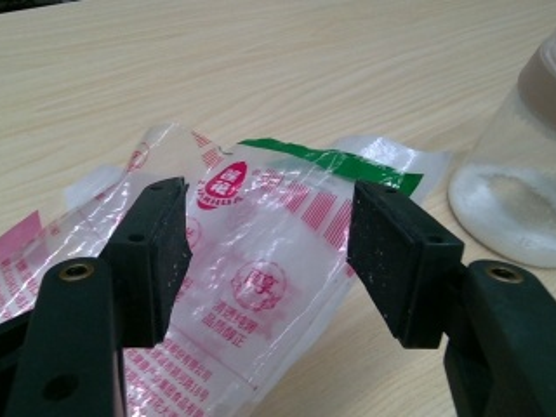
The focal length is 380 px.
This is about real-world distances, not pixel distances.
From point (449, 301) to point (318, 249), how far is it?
66 millimetres

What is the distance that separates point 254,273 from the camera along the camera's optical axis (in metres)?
0.14

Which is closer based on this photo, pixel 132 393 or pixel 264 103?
pixel 132 393

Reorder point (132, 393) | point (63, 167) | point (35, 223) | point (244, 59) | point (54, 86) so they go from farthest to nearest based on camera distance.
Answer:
point (244, 59) → point (54, 86) → point (63, 167) → point (35, 223) → point (132, 393)

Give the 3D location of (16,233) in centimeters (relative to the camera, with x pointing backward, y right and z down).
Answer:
(-15.4, -11.4, 1.1)

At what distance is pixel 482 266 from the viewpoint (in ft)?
0.25

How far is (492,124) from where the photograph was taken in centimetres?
21.2

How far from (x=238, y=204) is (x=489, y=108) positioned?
251 mm

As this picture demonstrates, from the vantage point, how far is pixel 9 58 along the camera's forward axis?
0.30m

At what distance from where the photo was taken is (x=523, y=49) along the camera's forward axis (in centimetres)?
38.6

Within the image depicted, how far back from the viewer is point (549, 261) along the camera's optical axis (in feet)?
0.69

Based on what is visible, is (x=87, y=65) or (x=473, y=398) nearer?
(x=473, y=398)

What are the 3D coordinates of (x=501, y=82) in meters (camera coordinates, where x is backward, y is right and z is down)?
(-0.342, 0.192, -0.109)

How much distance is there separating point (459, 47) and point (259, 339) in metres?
0.37

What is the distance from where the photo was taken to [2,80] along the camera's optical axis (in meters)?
0.28

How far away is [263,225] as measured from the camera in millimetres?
153

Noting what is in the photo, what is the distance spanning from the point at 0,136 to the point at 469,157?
29.8 cm
